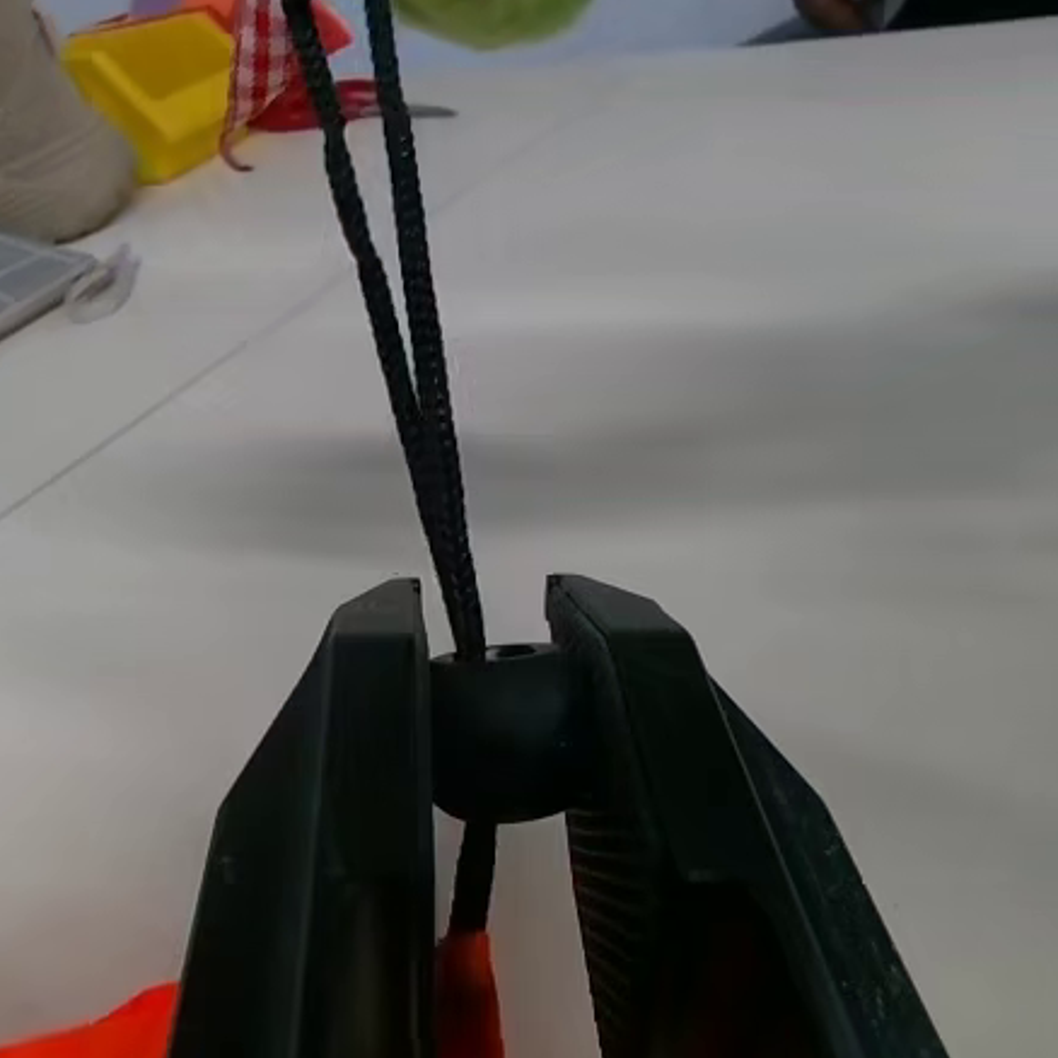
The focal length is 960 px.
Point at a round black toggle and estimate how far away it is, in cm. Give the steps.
Location: (503, 711)
Edges: (502, 648), (507, 822)
Apparent size = √((507 - 502)² + (822 - 648)²) = 174 px
Actual size ≈ 1.5 cm
Distance = focal length · actual size / apparent size = 960 · 1.5 / 174 = 8.3 cm
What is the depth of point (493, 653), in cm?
9.6
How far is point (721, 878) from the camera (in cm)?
6.1
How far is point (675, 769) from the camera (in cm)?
6.7
